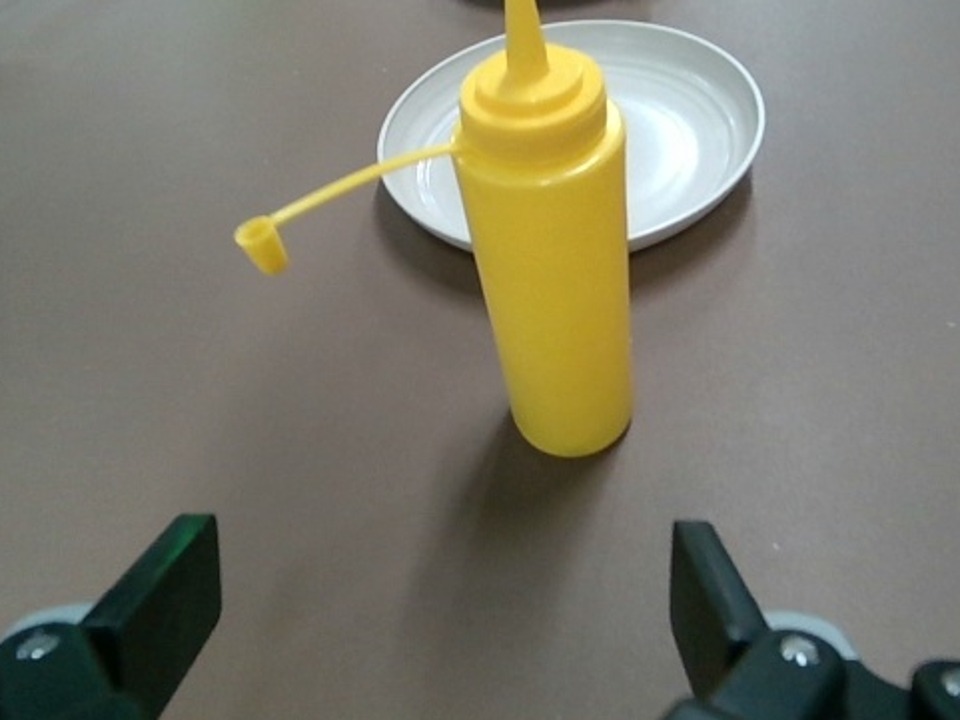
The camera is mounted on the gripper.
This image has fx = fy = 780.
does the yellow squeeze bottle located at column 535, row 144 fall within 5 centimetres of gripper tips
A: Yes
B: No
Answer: B
